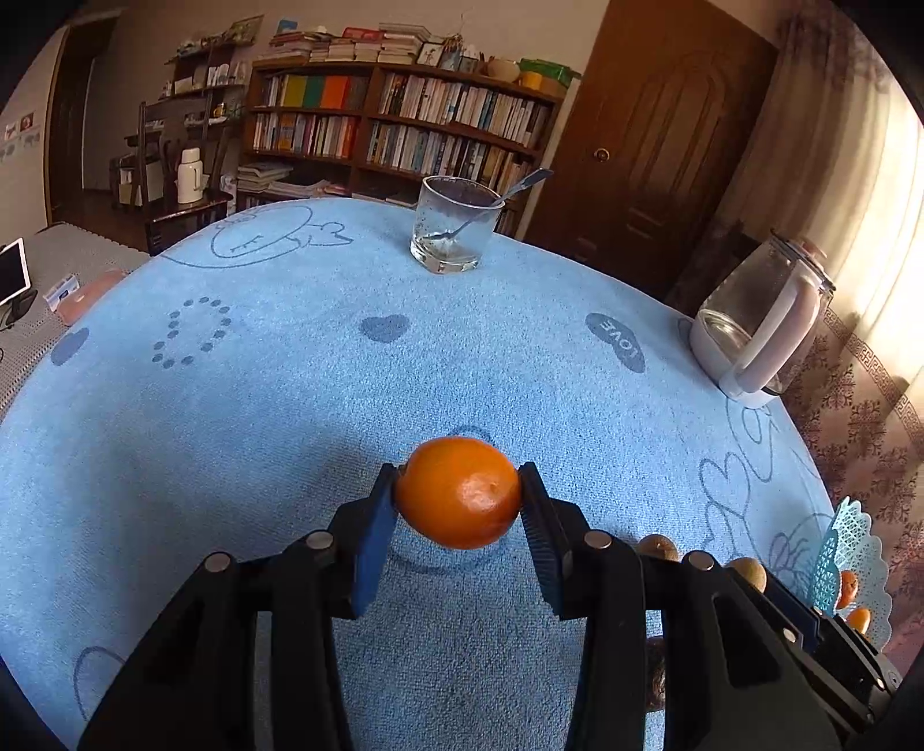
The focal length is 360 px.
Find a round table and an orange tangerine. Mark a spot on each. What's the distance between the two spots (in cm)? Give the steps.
Round table: at (289, 376), depth ≈ 17.9 cm
Orange tangerine: at (458, 491), depth ≈ 9.8 cm
Difference in the image plane ≈ 9.9 cm
Depth difference = 17.9 − 9.8 = 8.1 cm
Straight-line distance = √(difference in the image plane² + depth difference²) = √(9.9² + 8.1²) = 12.8 cm
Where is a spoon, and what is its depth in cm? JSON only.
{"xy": [528, 181], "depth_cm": 23.6}
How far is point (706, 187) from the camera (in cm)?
121.8
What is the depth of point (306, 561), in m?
0.07
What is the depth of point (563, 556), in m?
0.07
